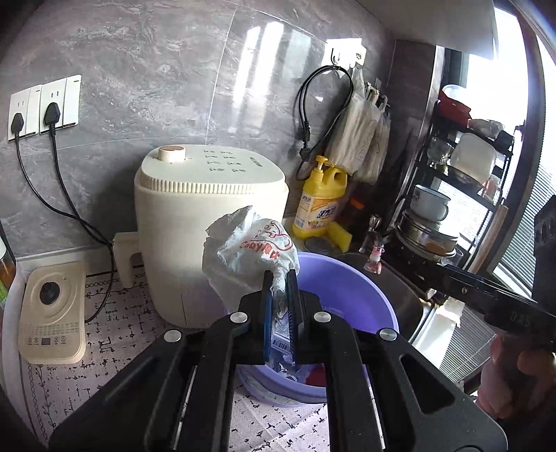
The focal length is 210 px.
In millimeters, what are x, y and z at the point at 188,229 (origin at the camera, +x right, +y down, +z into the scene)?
(-93, 7, 211)

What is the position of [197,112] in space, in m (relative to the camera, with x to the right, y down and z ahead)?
(-0.151, -0.209, 0.346)

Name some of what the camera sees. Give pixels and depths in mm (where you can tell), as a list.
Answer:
- dish rack [452,195]
- basin [348,289]: 281 mm

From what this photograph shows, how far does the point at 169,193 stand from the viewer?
18.9 cm

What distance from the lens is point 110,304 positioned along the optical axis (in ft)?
0.944

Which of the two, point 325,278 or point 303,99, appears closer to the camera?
point 325,278

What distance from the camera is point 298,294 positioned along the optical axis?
0.095 metres

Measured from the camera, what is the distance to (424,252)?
1.690 feet

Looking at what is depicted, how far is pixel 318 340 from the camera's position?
2.81 inches

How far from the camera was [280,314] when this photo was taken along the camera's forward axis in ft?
0.361

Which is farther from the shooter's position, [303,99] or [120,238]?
[303,99]

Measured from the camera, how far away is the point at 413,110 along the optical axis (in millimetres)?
541

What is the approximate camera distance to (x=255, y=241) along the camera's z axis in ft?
0.426

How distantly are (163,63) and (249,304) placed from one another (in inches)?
15.65

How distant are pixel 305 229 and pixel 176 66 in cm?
51.1

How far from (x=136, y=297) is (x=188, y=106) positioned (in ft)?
1.224

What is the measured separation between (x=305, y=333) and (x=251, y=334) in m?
0.020

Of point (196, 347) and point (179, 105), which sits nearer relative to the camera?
point (196, 347)
